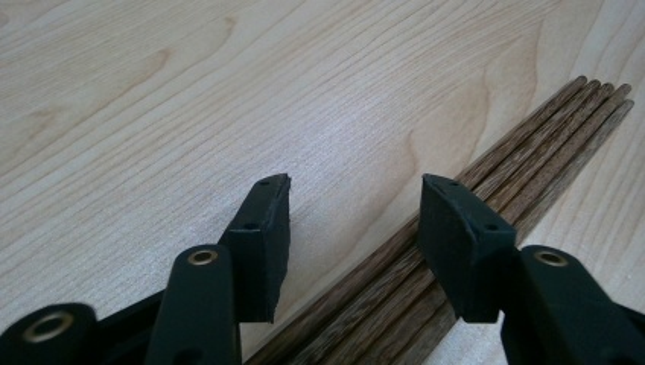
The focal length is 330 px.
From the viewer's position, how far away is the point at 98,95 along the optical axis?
0.417 feet

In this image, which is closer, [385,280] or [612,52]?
[385,280]

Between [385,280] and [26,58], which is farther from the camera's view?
[26,58]

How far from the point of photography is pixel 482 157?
0.427 feet

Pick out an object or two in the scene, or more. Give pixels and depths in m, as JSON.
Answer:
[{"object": "table", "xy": [152, 98], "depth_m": 0.129}]

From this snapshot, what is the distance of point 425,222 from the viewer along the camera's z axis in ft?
0.296

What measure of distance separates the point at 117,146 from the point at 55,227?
33mm

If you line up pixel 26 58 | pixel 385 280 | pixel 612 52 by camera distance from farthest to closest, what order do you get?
1. pixel 612 52
2. pixel 26 58
3. pixel 385 280

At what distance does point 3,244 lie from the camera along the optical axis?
0.332 feet

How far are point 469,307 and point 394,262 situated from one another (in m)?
0.037

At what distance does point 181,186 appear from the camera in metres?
0.114

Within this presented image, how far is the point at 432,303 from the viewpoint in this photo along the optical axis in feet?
0.330

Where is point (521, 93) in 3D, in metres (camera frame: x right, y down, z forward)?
(0.089, -0.040, 0.147)

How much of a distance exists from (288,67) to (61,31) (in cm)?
9.7

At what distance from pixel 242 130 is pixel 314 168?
0.103ft

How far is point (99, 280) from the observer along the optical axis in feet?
0.326

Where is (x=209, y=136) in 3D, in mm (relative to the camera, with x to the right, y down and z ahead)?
(-43, -18, 124)

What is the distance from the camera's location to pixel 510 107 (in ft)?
0.469
